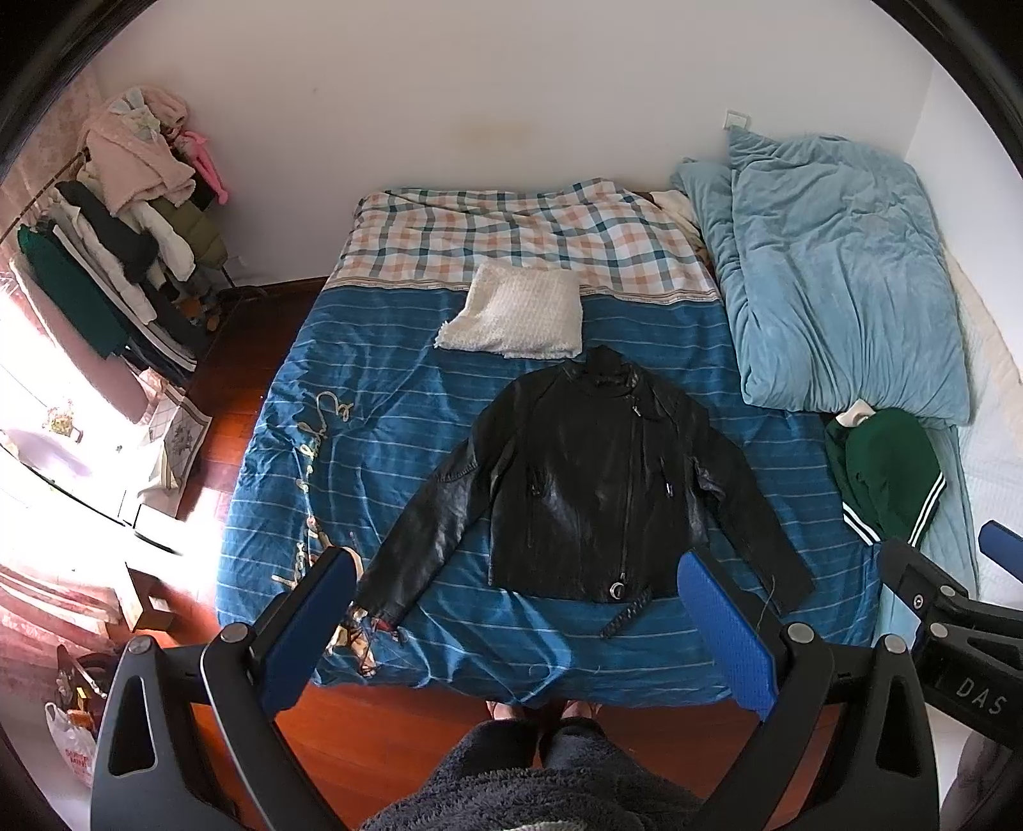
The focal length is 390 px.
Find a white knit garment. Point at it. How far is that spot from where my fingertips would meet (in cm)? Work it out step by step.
Where the fingertips would meet: at (513, 537), depth ~ 13.1 cm
White knit garment: at (520, 312), depth ~ 103.5 cm
Forward = object depth - fingertip depth = 103.5 - 13.1 = 90.4 cm
Right of the fingertips ~ 1.7 cm
Down from the fingertips ~ -36.8 cm
Straight-line distance = sqrt(forward**2 + right**2 + down**2) = sqrt(90.4**2 + 1.7**2 + (-36.8)**2) = 97.6 cm
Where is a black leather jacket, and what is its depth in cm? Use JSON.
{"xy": [594, 465], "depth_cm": 90.6}
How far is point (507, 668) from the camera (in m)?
0.70
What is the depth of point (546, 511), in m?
0.86
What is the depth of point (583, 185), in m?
1.30
